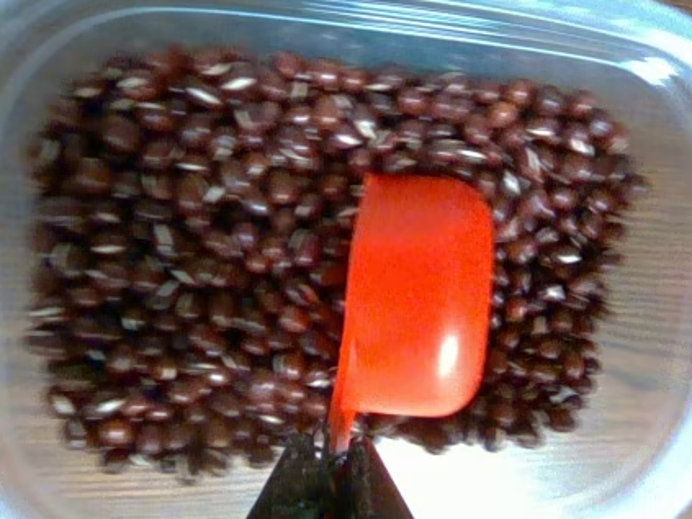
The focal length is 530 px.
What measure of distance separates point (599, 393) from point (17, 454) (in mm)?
197

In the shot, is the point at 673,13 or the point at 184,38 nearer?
the point at 184,38

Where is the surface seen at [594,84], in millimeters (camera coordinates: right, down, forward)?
(84, -59, 181)

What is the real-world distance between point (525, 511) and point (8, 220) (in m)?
0.200

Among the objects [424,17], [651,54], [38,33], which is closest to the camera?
[38,33]

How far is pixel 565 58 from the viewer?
0.177 meters

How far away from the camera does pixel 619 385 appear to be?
0.200 meters

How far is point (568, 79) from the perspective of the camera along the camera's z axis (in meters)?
0.178

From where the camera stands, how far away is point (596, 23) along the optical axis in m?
0.176

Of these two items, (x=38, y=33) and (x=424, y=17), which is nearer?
(x=38, y=33)

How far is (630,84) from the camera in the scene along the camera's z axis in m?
0.184

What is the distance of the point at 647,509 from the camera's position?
0.212m

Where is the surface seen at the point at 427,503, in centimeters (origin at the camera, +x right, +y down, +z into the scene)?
(2.9, 8.7, 18.7)

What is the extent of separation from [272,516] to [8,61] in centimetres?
14.2

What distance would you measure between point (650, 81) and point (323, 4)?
0.386 ft

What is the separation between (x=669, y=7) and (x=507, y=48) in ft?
0.211

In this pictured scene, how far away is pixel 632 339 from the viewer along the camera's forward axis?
7.85 inches

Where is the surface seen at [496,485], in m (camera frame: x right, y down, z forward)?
(0.055, 0.083, 0.194)

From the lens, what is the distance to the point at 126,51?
0.148 m

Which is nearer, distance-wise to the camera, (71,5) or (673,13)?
(71,5)

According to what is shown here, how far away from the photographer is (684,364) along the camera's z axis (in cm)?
20.7

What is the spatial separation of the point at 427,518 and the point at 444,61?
0.156 metres

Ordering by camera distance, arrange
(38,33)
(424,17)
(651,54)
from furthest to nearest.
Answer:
(651,54)
(424,17)
(38,33)
